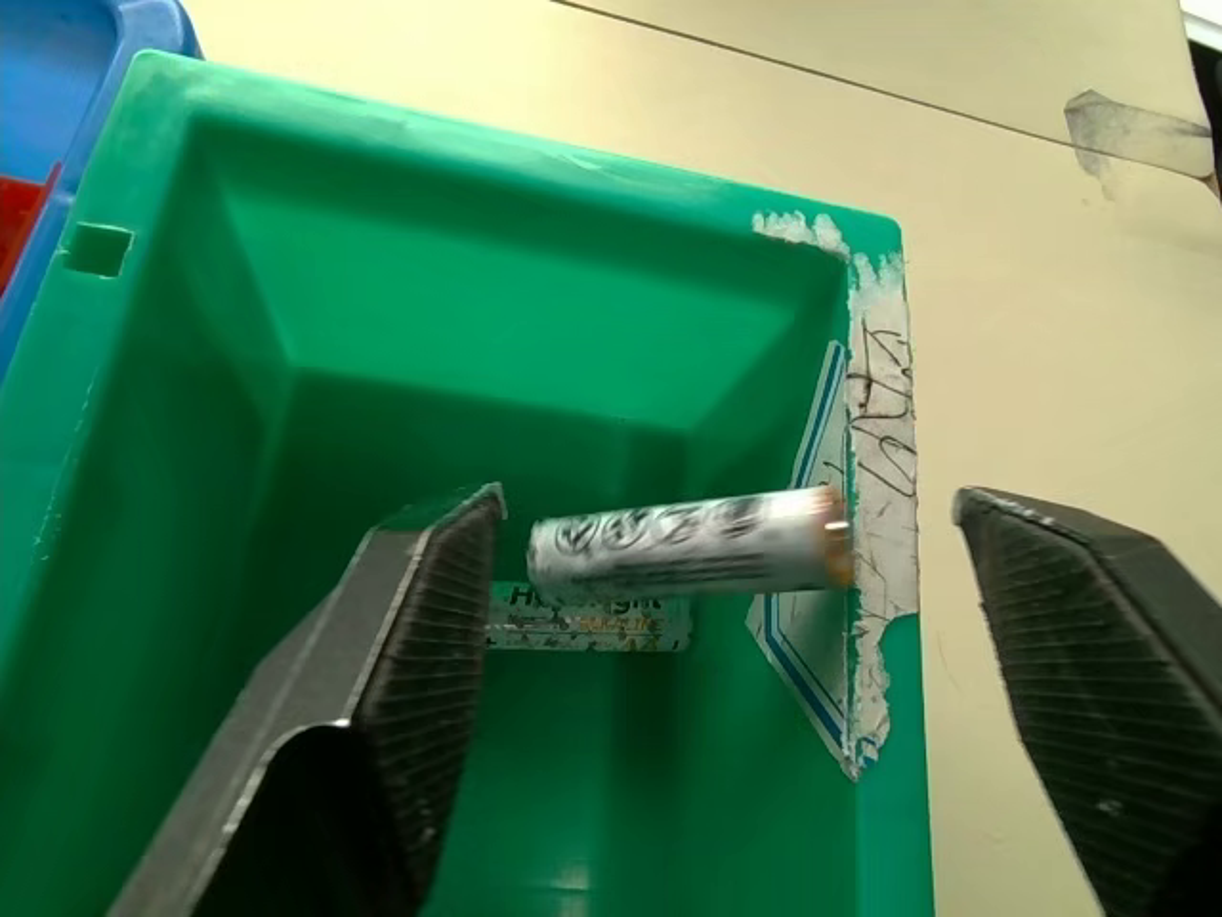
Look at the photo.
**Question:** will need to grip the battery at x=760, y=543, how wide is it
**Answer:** The width across the battery at x=760, y=543 works out to 14 millimeters.

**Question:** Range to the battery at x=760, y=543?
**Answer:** Seen from the camera, the battery at x=760, y=543 lies at a depth of 109 millimeters.

